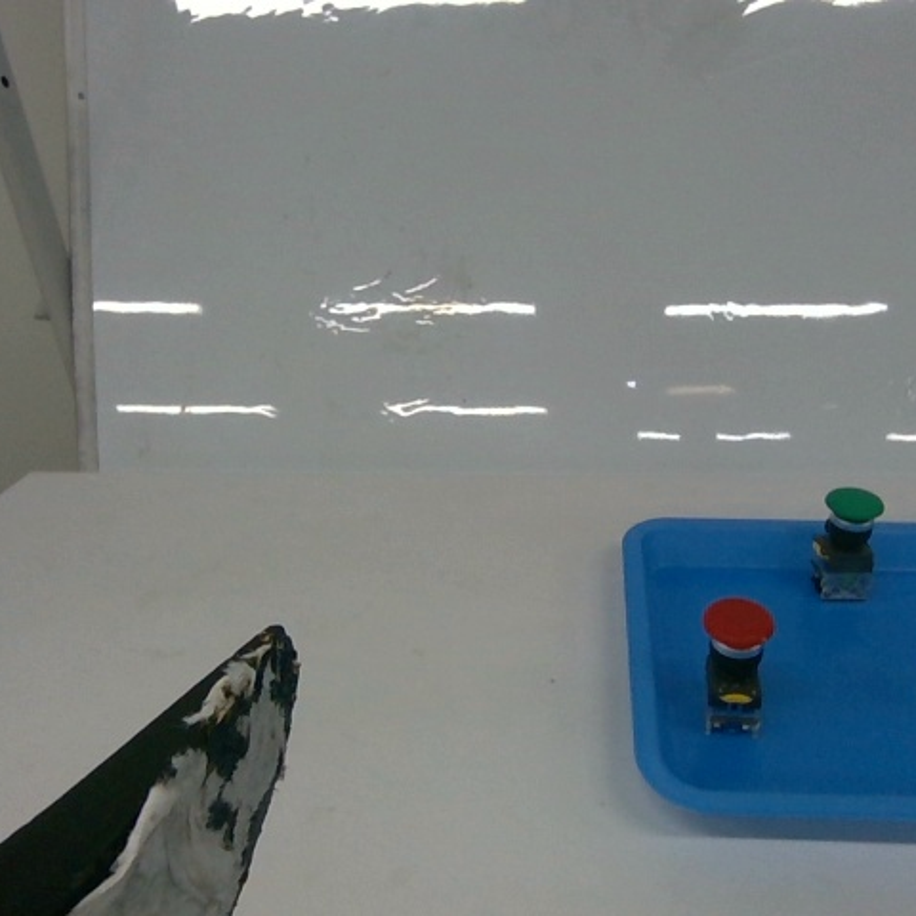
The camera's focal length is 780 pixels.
Operator: open gripper how much for the red button at x=737, y=626 in centimeters? Answer in JSON.
Robot: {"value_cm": 3.6}
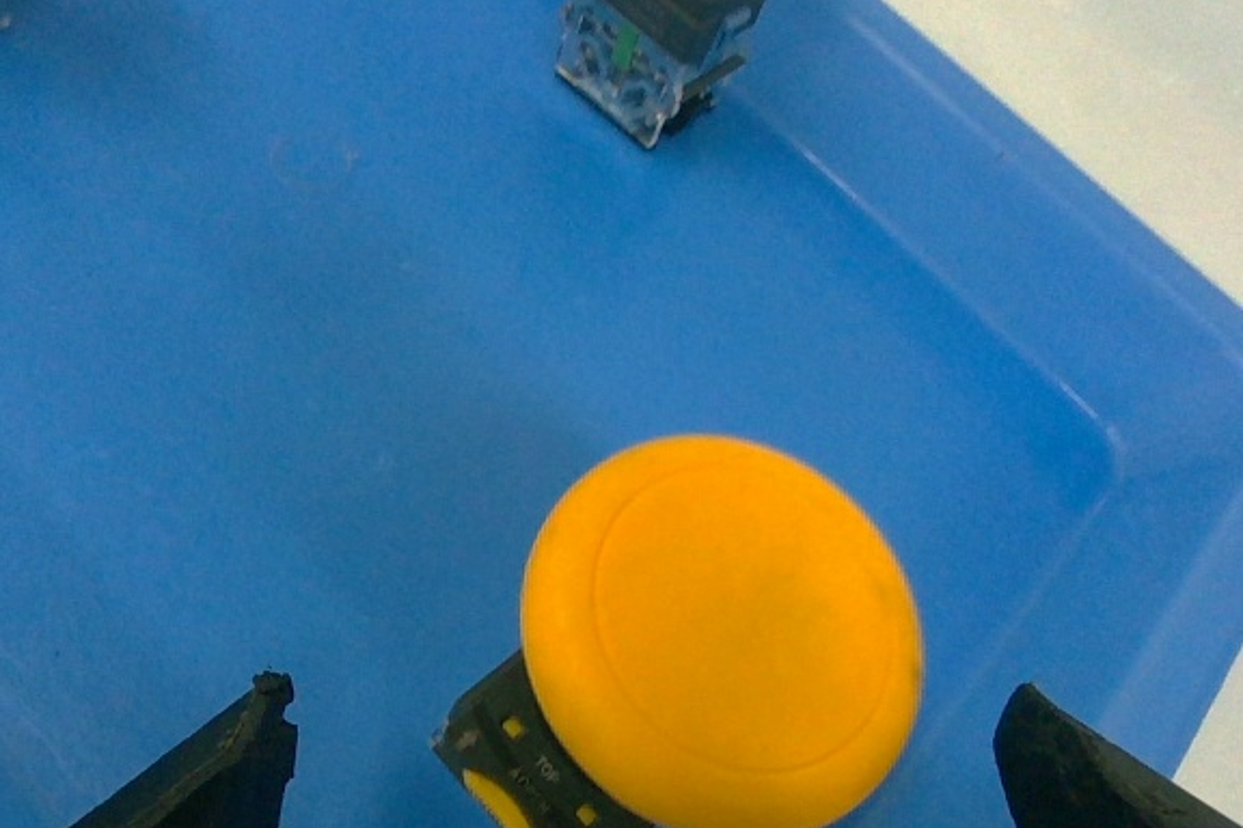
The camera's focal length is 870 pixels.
Operator: open gripper how much for the yellow button at x=724, y=637 in centimeters? Answer in JSON.
Robot: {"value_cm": 3.8}
